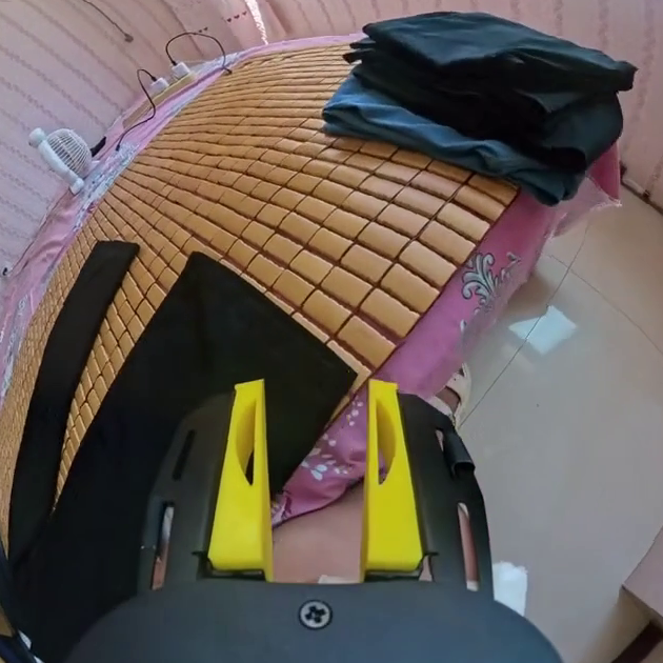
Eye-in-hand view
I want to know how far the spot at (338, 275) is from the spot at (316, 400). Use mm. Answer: approx. 105 mm
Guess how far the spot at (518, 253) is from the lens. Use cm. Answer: approx. 25.9 cm
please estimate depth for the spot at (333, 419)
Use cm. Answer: approx. 21.1 cm
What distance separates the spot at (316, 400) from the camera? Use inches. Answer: approx. 8.4 in
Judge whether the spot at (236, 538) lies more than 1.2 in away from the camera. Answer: yes
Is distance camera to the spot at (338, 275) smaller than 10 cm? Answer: no
